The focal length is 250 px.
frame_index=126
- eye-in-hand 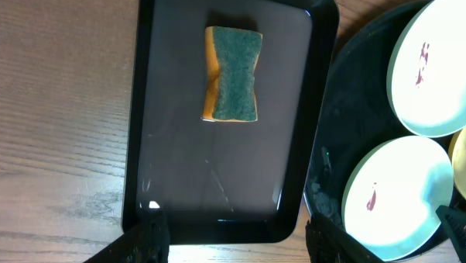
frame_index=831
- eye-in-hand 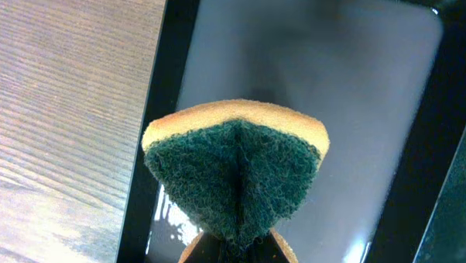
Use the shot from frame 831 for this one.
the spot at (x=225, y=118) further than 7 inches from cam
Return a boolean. false
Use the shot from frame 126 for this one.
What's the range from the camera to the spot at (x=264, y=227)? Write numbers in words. twelve inches
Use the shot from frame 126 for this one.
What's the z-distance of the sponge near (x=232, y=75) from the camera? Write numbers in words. ten inches
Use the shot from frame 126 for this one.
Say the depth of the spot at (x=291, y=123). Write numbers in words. twelve inches
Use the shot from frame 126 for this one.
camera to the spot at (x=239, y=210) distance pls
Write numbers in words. twelve inches
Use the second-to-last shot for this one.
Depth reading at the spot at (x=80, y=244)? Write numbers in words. eleven inches
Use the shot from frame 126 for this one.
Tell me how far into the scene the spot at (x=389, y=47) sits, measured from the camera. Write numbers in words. twelve inches
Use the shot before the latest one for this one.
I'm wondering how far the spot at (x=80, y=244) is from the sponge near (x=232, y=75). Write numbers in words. ten inches
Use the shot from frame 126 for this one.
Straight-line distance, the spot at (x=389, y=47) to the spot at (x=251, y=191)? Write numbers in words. ten inches
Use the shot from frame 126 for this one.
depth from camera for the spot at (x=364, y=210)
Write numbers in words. fourteen inches
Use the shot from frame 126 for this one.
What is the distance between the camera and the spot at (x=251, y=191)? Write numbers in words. twelve inches
